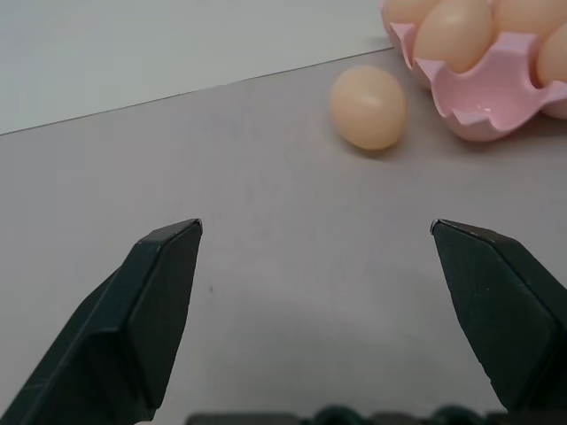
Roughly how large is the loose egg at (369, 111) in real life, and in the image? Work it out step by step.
Physical size: about 4.3 cm
Opposite edges: (369, 65), (369, 150)
Size in the image = 150 - 65 = 85 px
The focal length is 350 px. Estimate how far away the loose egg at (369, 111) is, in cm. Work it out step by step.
Depth = focal length * physical size / size in the image = 350 * 4.3 / 85 = 17.7 cm
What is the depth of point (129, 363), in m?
0.062
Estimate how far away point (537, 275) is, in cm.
6.8
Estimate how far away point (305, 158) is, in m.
0.192
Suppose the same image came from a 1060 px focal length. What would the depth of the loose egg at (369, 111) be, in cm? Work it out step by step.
Depth = focal length * physical size / size in the image = 1060 * 4.3 / 85 = 53.6 cm
